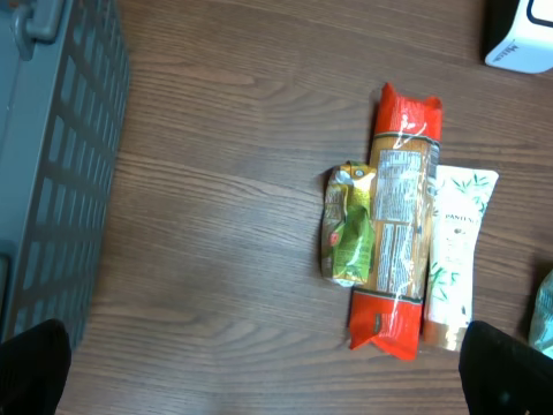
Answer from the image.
What's the camera's distance to point (431, 272)?
A: 42.3 centimetres
B: 28.8 centimetres
A: 42.3 centimetres
What's the camera's distance to point (413, 78)?
A: 67.8 centimetres
B: 24.4 centimetres
C: 48.2 centimetres
D: 34.3 centimetres
C: 48.2 centimetres
What's the camera's distance to point (403, 234)?
A: 15.1 centimetres
B: 41.6 centimetres
C: 25.1 centimetres
D: 68.9 centimetres
B: 41.6 centimetres
What's the camera's distance to point (74, 277)?
A: 28.9 centimetres
B: 15.4 centimetres
A: 28.9 centimetres
What's the camera's distance to point (410, 181)?
A: 25.1 centimetres
B: 70.8 centimetres
C: 42.2 centimetres
C: 42.2 centimetres
